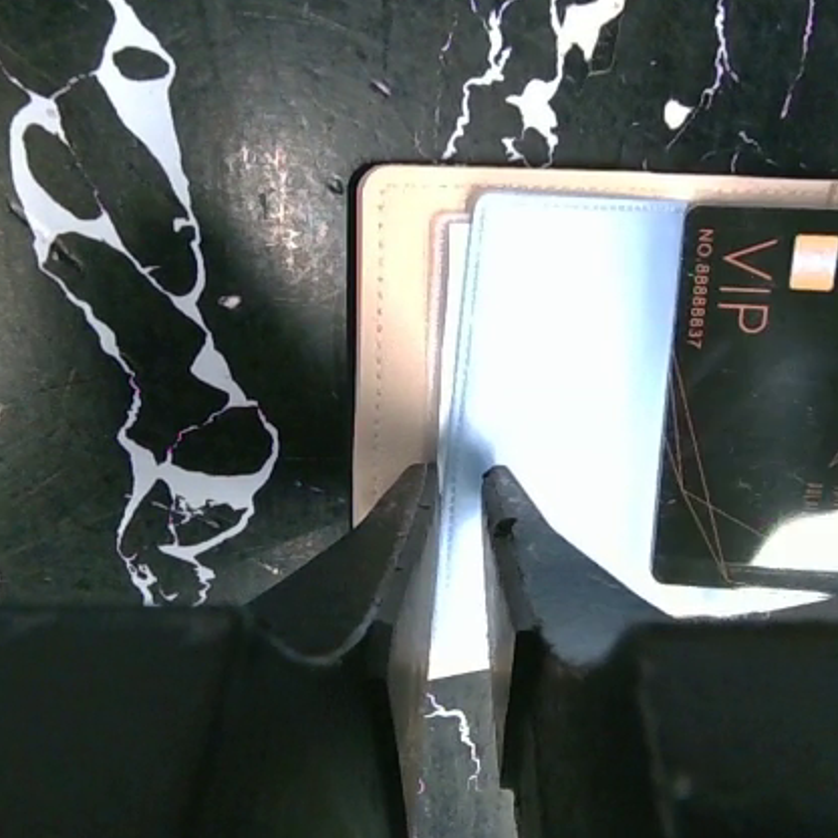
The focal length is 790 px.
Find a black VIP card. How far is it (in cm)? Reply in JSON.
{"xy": [792, 293], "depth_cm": 15.8}
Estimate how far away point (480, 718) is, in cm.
17.9
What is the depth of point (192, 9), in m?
0.114
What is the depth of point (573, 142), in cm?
14.6
